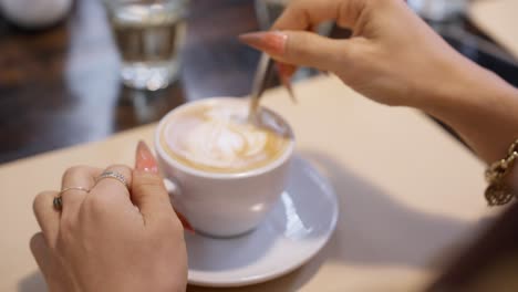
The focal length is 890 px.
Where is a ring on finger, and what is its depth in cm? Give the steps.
Pixel: (60, 199)
Endpoints: (52, 204), (84, 187)
Size in pixels = √((84 - 52)² + (204 - 187)²) = 36 px
Physical size ≈ 2.2 cm
Depth = focal length · physical size / size in pixels = 890 · 2.2 / 36 = 54.4 cm
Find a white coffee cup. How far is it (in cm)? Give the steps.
Pixel: (224, 188)
Endpoints: (163, 174), (277, 200)
Size in pixels = √((277 - 163)² + (200 - 174)²) = 117 px
Physical size ≈ 7.8 cm
Depth = focal length · physical size / size in pixels = 890 · 7.8 / 117 = 59.3 cm
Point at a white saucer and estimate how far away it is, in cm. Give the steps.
Pixel: (270, 237)
Endpoints: (190, 283), (335, 195)
Size in pixels = √((335 - 190)² + (283 - 195)²) = 170 px
Physical size ≈ 11.8 cm
Depth = focal length · physical size / size in pixels = 890 · 11.8 / 170 = 61.8 cm
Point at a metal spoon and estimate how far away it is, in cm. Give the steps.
Pixel: (260, 85)
Endpoints: (250, 122), (267, 54)
Size in pixels = √((267 - 250)² + (122 - 54)²) = 70 px
Physical size ≈ 5.1 cm
Depth = focal length · physical size / size in pixels = 890 · 5.1 / 70 = 64.8 cm
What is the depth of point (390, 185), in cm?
69.8
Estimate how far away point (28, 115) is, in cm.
77.5
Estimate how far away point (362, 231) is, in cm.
65.3
